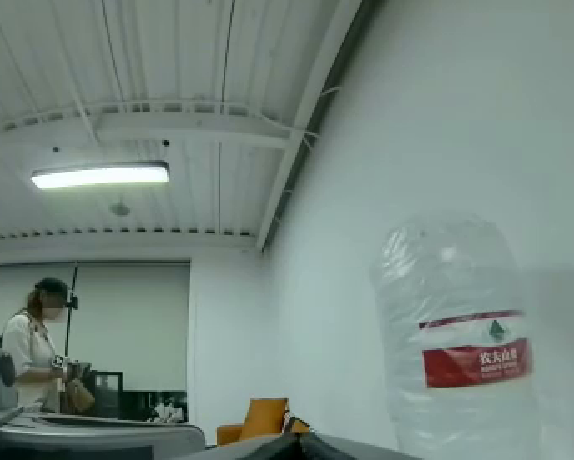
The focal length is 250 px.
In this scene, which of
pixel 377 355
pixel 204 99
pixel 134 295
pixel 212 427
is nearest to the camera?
pixel 377 355

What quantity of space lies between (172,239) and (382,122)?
304.7cm

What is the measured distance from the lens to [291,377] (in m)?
1.934

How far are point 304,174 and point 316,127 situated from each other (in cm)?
40.5

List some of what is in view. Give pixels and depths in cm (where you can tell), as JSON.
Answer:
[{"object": "person", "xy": [35, 347]}, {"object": "bottle", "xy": [458, 357], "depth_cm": 27.6}]

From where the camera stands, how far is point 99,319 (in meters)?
2.817

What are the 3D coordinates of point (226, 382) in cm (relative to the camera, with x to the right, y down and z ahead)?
(-75.5, 172.9, 252.4)

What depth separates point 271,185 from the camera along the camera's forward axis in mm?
2722

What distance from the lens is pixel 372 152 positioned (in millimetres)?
1150

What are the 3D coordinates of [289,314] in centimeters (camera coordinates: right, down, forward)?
(1.7, 74.9, 216.8)

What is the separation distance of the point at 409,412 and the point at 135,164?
2.184 meters

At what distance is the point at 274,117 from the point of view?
1.985 meters

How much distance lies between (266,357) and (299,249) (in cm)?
152.6

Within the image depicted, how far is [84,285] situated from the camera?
2999 mm

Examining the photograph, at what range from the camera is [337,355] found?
3.920ft

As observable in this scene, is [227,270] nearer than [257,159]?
No

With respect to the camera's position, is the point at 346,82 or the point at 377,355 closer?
the point at 377,355

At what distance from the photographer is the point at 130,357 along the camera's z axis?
264.3 cm
